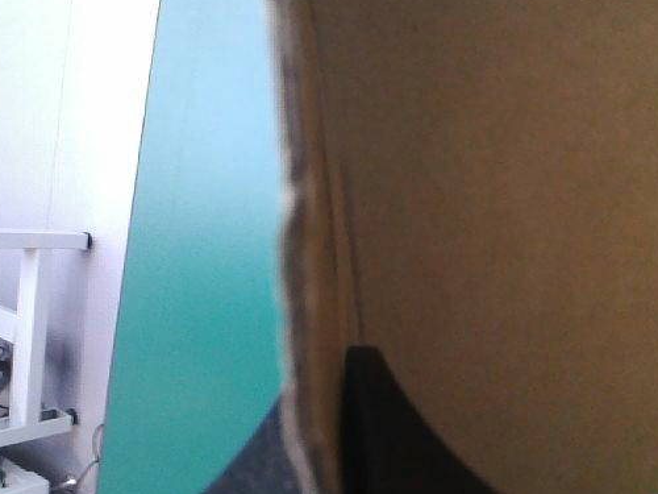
> What's the range from the camera to the point at (271, 492) in centimetres?
7.4
> Quick one: the point at (228, 474) nearer the lens than the point at (53, 370)? Answer yes or no.
Yes.
> Need the camera-distance difference: the point at (115, 52) minus the point at (253, 456). Report lengths in centimetres.
157.8
